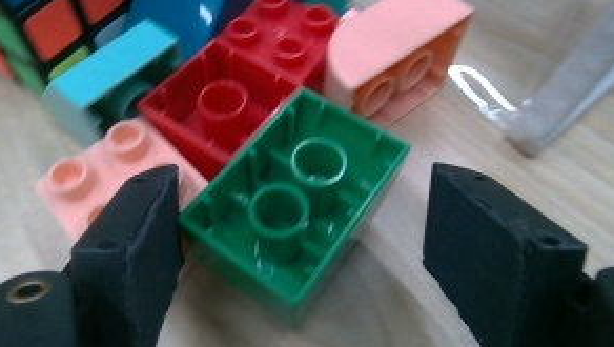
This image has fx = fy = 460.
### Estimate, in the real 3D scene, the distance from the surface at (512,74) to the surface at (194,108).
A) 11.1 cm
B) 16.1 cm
A

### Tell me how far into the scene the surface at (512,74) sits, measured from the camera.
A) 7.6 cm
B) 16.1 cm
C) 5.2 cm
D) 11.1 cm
B

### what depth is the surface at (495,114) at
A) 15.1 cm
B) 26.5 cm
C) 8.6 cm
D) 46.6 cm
A

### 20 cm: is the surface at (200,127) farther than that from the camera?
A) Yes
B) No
B

